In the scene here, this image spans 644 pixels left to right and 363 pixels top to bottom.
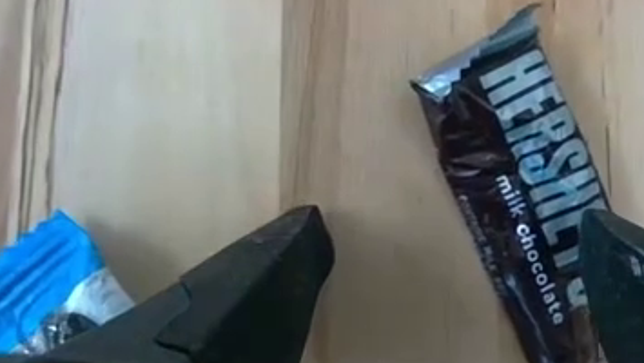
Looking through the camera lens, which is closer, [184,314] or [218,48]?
[184,314]

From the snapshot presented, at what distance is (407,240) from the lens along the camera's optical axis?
0.394 ft

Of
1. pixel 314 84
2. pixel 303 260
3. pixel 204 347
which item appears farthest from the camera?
pixel 314 84

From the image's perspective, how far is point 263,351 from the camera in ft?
0.26

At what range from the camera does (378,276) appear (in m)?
0.12

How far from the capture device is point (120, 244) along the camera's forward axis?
0.11 m

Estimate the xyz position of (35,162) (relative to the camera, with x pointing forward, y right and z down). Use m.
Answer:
(0.111, -0.050, -0.004)

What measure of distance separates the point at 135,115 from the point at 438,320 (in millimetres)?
71

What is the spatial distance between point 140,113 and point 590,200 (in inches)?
3.46

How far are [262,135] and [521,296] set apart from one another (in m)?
0.06

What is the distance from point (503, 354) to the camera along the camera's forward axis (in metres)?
0.12

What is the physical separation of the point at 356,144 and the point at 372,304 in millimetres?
32

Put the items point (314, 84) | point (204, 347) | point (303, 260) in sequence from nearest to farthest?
point (204, 347) → point (303, 260) → point (314, 84)

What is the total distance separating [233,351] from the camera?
0.07 metres

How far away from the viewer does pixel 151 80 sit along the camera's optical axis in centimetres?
11.3

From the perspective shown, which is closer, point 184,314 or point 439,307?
point 184,314

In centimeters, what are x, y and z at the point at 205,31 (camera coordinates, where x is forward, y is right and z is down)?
(11.5, -2.2, -2.9)

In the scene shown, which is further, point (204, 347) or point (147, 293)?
point (147, 293)

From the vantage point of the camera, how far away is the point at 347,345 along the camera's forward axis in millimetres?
118

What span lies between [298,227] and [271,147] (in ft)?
0.08

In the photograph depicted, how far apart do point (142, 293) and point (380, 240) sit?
0.147 feet

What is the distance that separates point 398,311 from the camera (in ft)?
0.39

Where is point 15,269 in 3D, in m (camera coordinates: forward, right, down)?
(0.100, -0.047, 0.014)
